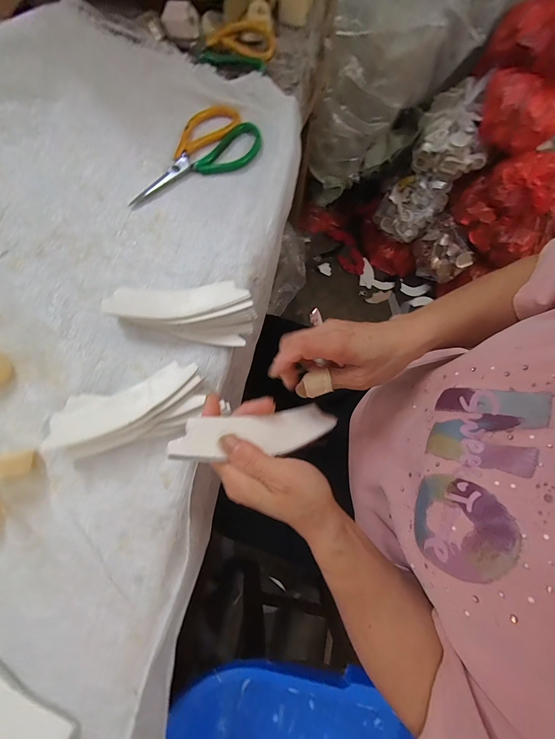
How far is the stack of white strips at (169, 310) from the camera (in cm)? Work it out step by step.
Edges: (101, 310), (255, 310)
Actual size: about 17.6 cm
Apparent size = 255 - 101 = 154 px
Focal length: about 300 px
Distance from the camera = focal length * actual size / apparent size = 300 * 17.6 / 154 = 34.3 cm
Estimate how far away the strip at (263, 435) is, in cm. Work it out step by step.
Edges: (167, 445), (335, 425)
Actual size: about 14.1 cm
Apparent size = sqrt((335 - 167)^2 + (445 - 425)^2) = 169 px
Distance from the camera = focal length * actual size / apparent size = 300 * 14.1 / 169 = 25.0 cm
